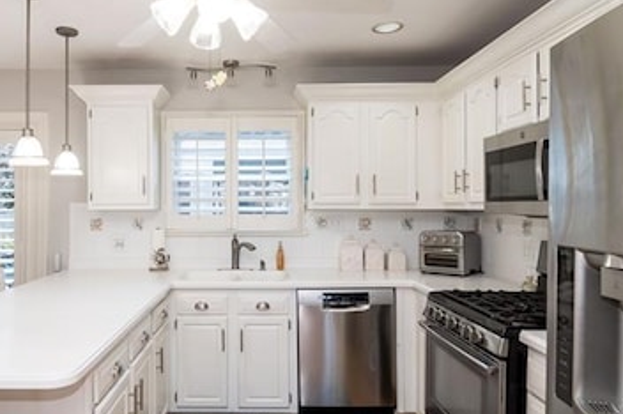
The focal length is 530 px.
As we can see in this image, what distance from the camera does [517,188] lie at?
2.61 metres

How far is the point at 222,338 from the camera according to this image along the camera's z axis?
3.33 m

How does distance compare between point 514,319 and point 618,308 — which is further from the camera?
point 514,319

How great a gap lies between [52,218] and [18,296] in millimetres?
1526

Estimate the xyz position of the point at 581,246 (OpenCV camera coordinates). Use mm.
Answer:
(621, 98, 1318)

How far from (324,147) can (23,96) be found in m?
2.35

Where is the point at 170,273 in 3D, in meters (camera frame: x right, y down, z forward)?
(-1.04, 0.49, 3.81)

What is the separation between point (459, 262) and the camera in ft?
12.0

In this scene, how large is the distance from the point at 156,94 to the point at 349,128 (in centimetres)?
136

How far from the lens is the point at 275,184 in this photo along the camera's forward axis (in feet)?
13.4

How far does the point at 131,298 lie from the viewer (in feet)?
8.43

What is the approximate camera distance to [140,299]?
2.53 m

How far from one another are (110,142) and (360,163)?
1758 mm

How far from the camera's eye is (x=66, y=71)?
142 inches

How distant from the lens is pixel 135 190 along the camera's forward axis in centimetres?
367

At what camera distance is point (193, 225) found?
4.01 metres

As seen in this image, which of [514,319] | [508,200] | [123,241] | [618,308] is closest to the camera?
[618,308]

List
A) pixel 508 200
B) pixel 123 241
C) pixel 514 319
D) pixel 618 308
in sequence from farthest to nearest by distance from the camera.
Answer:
pixel 123 241 > pixel 508 200 > pixel 514 319 > pixel 618 308

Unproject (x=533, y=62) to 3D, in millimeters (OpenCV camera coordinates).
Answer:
(1017, -661, 2681)

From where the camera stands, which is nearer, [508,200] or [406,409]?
[508,200]

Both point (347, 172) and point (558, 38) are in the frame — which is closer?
point (558, 38)

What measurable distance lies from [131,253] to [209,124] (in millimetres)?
1159

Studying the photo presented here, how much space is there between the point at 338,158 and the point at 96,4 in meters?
1.82
